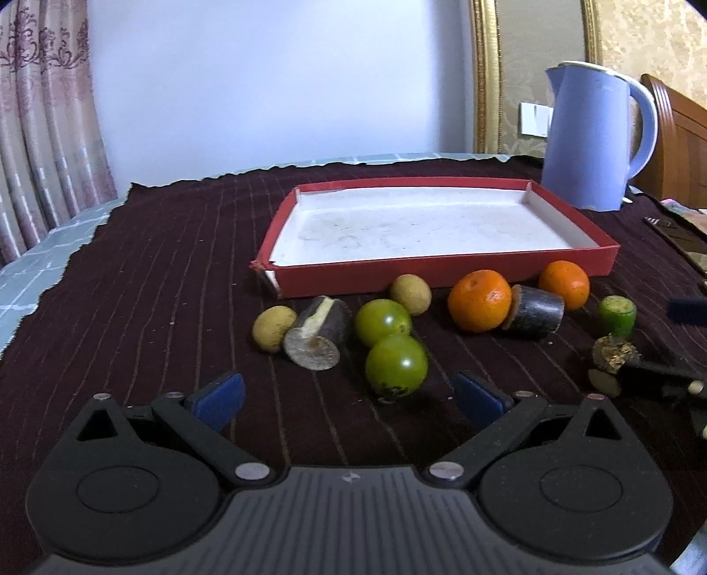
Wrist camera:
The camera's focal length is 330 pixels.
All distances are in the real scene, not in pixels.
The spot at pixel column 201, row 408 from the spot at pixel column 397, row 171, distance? about 52.2 cm
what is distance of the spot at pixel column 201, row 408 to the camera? about 9.7 cm
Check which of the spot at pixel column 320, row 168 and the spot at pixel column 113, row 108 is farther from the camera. the spot at pixel column 113, row 108
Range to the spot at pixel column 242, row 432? about 15.7 cm
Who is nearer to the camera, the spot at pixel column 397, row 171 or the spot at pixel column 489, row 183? the spot at pixel column 489, row 183
